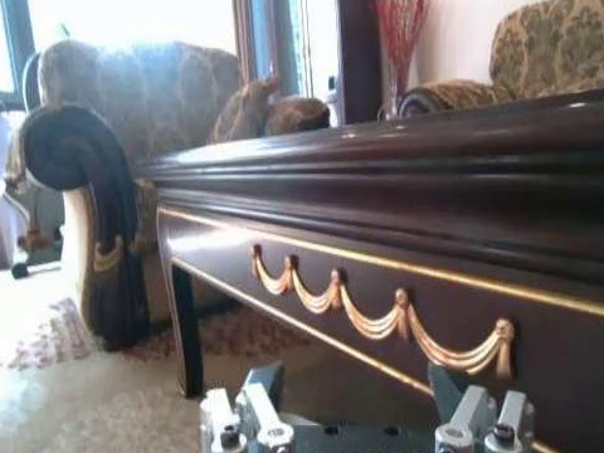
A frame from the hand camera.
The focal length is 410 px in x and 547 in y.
Distance of the surface at column 159, row 409 from the lens in mm?

1124

depth check: the dark gilt-trimmed wooden desk near column 454, row 252 beyond the surface at column 302, row 386? Answer yes or no.

no

what is distance between the dark gilt-trimmed wooden desk near column 454, row 252 and the surface at column 302, row 386
(Unit: mm)

861

Is the surface at column 443, row 351 more remote from the camera than the surface at column 267, row 47? Answer yes or no.

no

Can you tell how far the surface at column 554, row 403 is from the camera in mm?

291

Camera distance of the surface at column 147, row 18 in mm?

4025

Give me the range from the camera to the surface at column 176, row 291. (Unit: mm)

1138

